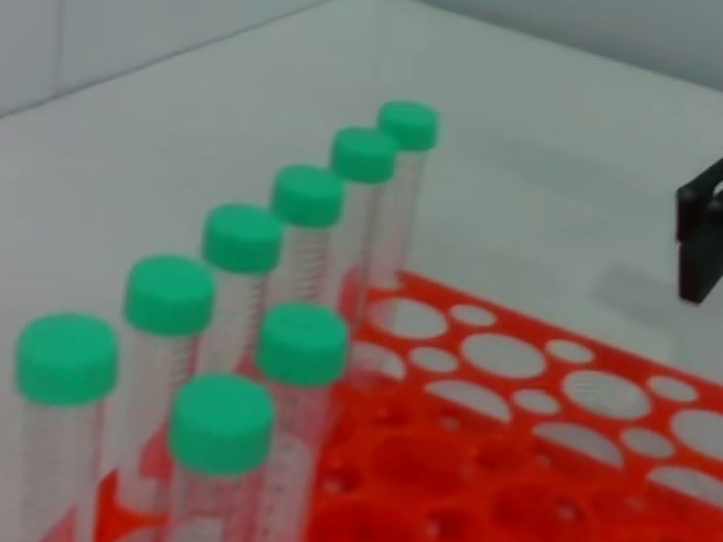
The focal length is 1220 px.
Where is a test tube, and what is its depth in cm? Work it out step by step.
Position in the image: (221, 420)
Endpoints: (168, 517), (248, 530)
Size in pixels = √((248 - 168)² + (530 - 517)²) = 81 px
Real size ≈ 1.7 cm
Depth = focal length × real size / size in pixels = 1220 × 1.7 / 81 = 25.6 cm
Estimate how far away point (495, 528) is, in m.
0.333
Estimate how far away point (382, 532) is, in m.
0.333
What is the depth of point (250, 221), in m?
0.321
